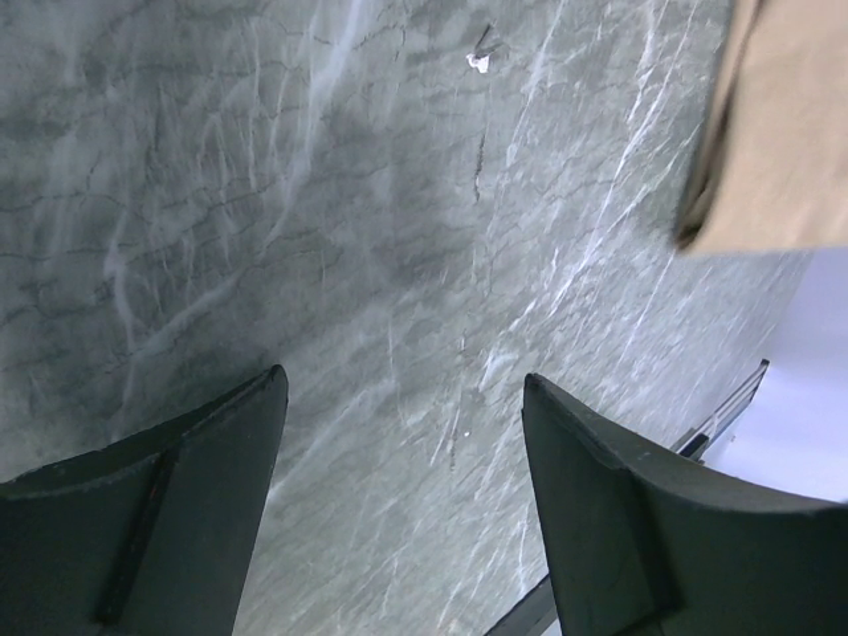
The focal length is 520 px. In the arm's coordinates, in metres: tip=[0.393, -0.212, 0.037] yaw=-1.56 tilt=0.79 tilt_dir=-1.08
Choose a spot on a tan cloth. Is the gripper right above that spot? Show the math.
Tan cloth: at (775, 53)
Where the gripper would land: (350, 344)
Offset right in the picture ≈ 0.255 m
Offset up in the picture ≈ 0.074 m
Picture right, in the arm's axes = (cos(yaw), sin(yaw)) = (cos(-1.56), sin(-1.56)) = (0.011, -1.000)
Picture up, in the arm's axes = (-sin(yaw), cos(yaw)) = (1.000, 0.011)
Move = offset right × picture right + offset up × picture up = 0.255 × (0.011, -1.000) + 0.074 × (1.000, 0.011) = (0.077, -0.254) m
Goal = tip + move = (0.393, -0.212) + (0.077, -0.254) = (0.470, -0.466) m
Distance to move = √(0.077² + (-0.254)²) = 0.265 m
Lined up (within 0.02 m)? 0.265 ≥ 0.02, so no
